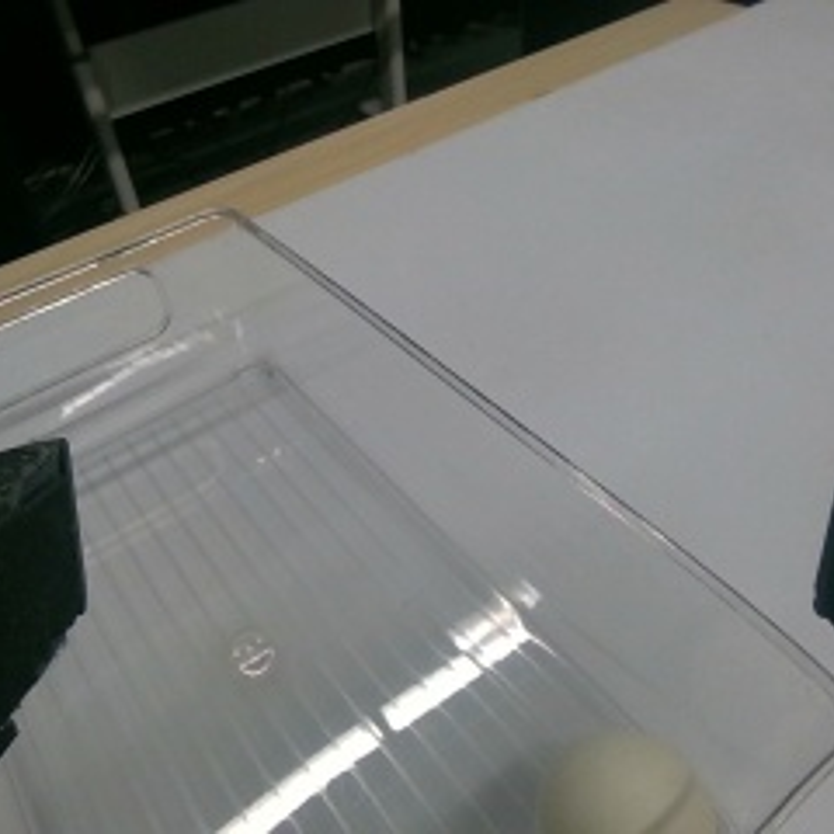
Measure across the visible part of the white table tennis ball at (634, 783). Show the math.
Real size ≈ 3.3 cm
Edge pixels: (547, 783), (696, 783)
Apparent size = 696 - 547 = 149 px
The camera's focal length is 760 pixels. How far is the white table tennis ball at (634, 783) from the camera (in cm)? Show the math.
Depth = focal length * real size / apparent size = 760 * 3.3 / 149 = 16.8 cm
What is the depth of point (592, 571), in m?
0.25
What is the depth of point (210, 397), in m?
0.33
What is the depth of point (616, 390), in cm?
31.2
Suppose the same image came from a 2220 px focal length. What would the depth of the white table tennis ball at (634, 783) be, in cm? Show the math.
Depth = focal length * real size / apparent size = 2220 * 3.3 / 149 = 49.2 cm
